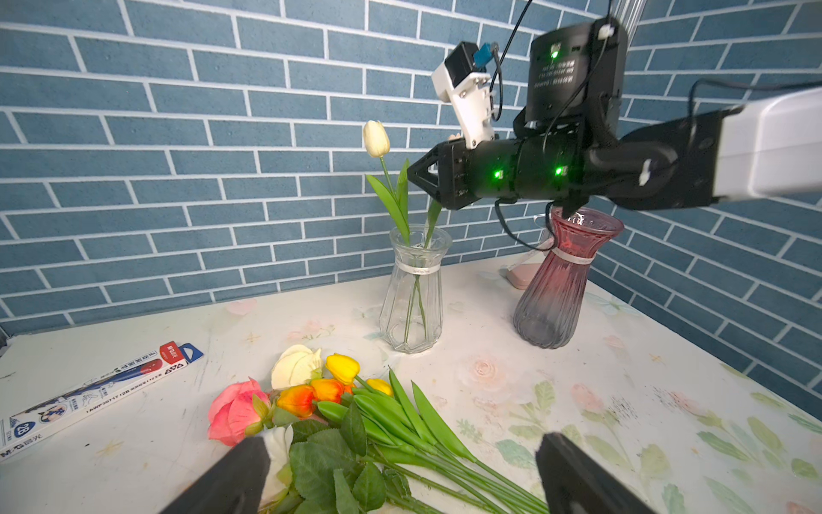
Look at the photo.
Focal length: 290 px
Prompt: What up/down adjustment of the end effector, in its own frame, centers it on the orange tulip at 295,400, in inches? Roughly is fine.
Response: 7 inches down

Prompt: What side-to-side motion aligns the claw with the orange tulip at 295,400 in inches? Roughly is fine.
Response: 5 inches to the left

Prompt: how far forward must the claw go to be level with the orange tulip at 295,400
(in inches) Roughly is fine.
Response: 7 inches

